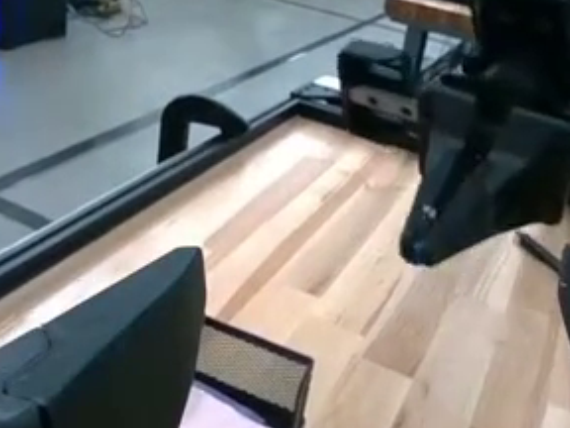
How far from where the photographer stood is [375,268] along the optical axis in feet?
1.85

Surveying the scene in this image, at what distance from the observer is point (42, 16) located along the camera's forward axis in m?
3.63

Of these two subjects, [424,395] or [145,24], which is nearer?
[424,395]

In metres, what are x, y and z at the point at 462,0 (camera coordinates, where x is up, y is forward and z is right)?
(0.621, 1.799, 0.517)

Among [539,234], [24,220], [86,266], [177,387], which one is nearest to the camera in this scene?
[177,387]

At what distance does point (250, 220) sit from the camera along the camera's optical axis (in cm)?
61.0

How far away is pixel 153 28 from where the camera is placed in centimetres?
414.5

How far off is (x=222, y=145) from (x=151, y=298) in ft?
2.07

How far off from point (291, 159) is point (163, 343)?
0.65 meters

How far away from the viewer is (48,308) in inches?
18.73

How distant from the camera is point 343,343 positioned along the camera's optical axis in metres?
0.47

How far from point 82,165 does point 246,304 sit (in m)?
2.14

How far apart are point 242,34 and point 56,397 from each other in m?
4.39

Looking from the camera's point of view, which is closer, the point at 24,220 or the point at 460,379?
the point at 460,379

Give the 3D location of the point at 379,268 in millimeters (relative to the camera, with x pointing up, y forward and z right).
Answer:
(-47, 564, 83)

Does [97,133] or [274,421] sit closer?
[274,421]

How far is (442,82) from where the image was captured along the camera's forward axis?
1.070 feet

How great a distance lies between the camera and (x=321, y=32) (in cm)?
455.4

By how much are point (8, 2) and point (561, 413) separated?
3646 millimetres

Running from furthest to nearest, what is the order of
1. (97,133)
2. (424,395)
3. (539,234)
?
(97,133) > (539,234) > (424,395)

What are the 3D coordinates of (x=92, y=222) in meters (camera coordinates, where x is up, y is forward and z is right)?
(-0.006, 0.544, -0.158)

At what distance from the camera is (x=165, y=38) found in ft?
13.15

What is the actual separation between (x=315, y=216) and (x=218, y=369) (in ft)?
0.84
